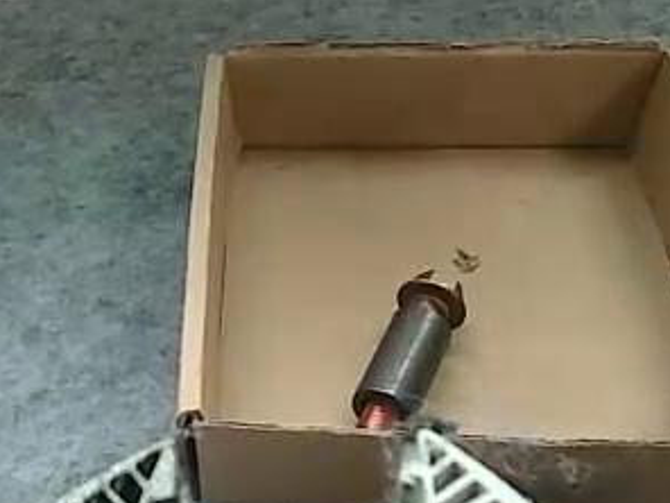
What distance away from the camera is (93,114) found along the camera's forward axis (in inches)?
15.36

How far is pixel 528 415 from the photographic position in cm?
29.0

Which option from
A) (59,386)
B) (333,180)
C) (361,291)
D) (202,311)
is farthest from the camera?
(333,180)

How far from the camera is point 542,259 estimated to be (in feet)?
1.103

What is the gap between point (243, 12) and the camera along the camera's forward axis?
0.448 m

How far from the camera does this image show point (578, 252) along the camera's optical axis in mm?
340

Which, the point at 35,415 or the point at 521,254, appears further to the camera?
the point at 521,254

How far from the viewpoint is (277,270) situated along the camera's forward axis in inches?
12.90

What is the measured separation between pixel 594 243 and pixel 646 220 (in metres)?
0.022

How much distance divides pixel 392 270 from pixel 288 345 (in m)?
0.046

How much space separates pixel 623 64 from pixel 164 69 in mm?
174

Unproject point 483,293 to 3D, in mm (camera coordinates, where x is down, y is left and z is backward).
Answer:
(13, -46, -324)

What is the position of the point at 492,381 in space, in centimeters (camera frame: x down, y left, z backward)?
(3.7, -4.5, -29.8)

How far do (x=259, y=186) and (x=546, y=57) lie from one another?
0.103 m

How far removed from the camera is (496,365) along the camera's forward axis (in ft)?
0.993

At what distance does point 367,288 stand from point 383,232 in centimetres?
2.7

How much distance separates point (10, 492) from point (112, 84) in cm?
19.4

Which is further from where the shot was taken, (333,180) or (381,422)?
(333,180)

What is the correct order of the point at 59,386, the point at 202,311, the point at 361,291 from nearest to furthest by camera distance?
the point at 202,311 < the point at 59,386 < the point at 361,291

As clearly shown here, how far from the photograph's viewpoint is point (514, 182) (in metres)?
0.363

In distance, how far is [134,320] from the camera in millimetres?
312

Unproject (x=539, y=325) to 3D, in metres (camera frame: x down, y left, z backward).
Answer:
(0.022, -0.061, -0.316)

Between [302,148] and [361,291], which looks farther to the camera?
[302,148]
